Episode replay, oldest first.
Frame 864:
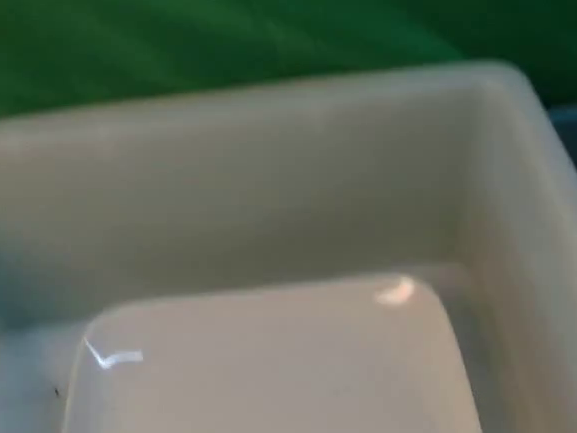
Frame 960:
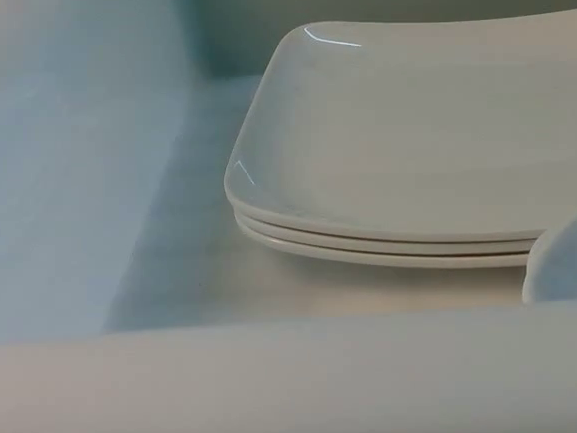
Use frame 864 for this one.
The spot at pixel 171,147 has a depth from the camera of 56.6 cm.
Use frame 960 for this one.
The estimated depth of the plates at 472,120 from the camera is 48.0 cm.
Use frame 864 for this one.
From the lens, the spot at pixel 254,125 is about 56.3 cm away.
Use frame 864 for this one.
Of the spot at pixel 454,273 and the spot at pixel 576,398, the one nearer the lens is the spot at pixel 576,398.
